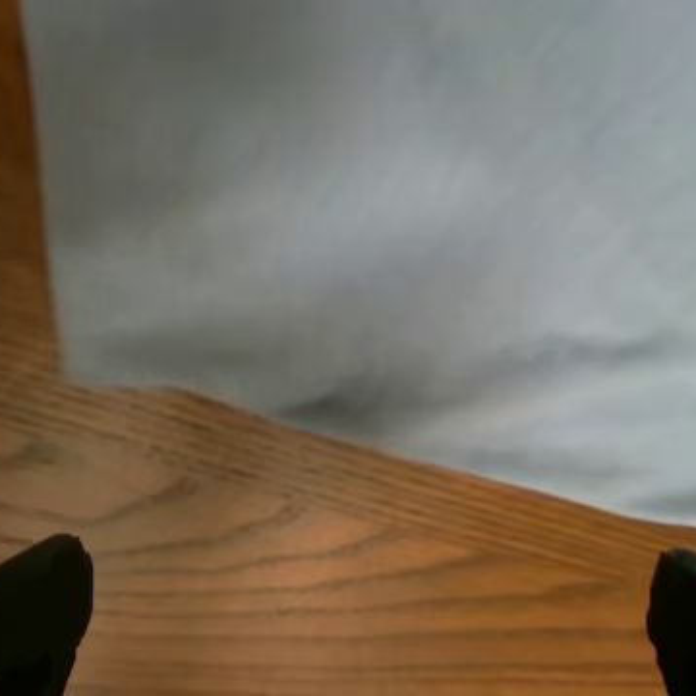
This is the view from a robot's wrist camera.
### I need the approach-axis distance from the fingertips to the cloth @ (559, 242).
~3.2 in

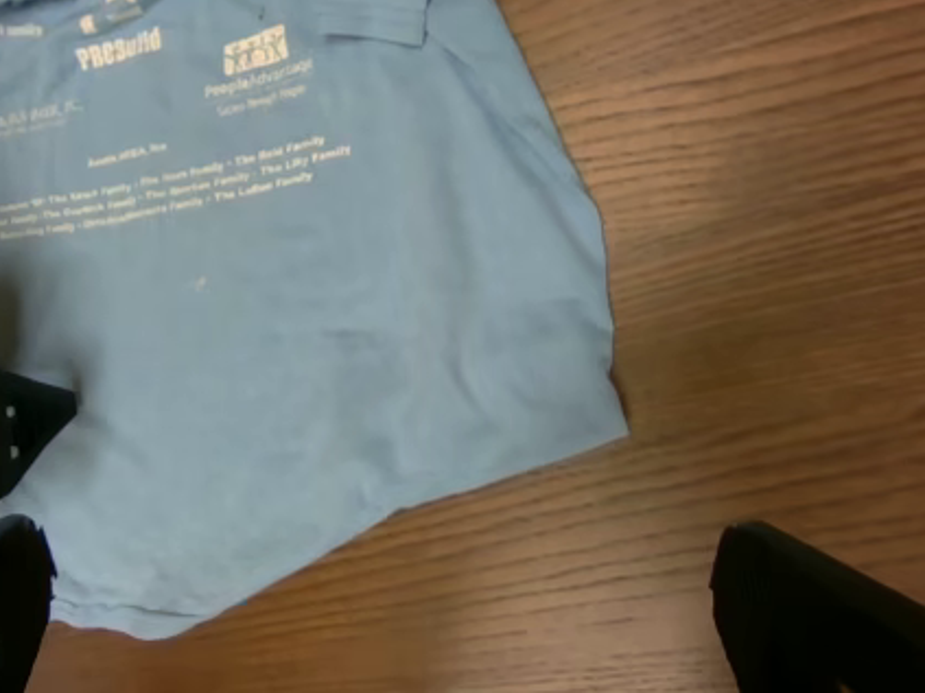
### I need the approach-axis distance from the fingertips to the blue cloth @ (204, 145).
~12.5 in

